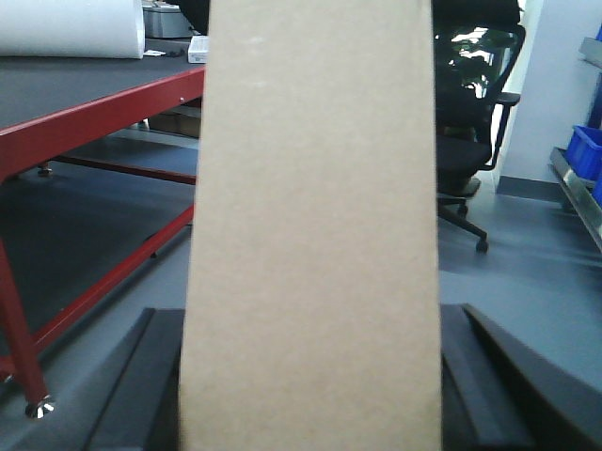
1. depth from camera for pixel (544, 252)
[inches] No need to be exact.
Around 83 inches.
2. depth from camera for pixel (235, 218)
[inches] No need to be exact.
Around 3 inches.
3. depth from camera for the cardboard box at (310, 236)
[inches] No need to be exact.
Around 3 inches.
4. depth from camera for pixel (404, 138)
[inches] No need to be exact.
Around 3 inches.
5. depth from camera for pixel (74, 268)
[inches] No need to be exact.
Around 75 inches.
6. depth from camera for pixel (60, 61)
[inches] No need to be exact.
Around 73 inches.
